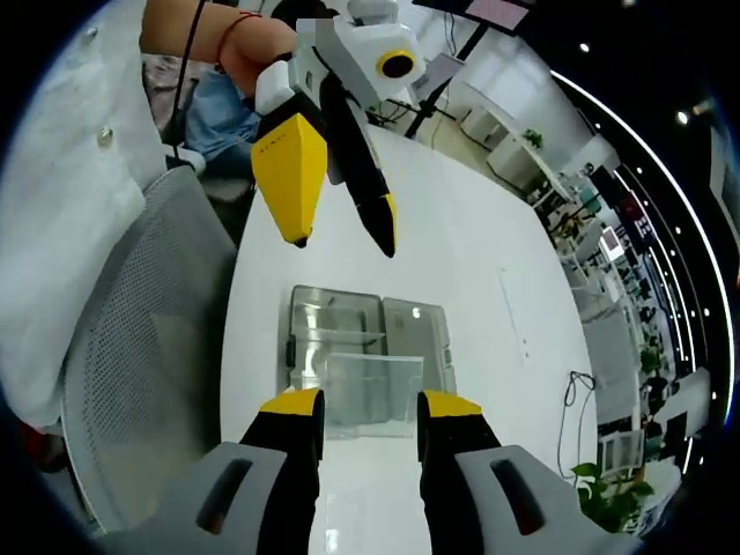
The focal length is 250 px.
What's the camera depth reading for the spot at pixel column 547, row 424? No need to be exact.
about 16 inches

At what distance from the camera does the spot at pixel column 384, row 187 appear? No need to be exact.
about 7 inches

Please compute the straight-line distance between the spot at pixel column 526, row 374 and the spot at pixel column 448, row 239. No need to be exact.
about 14 inches

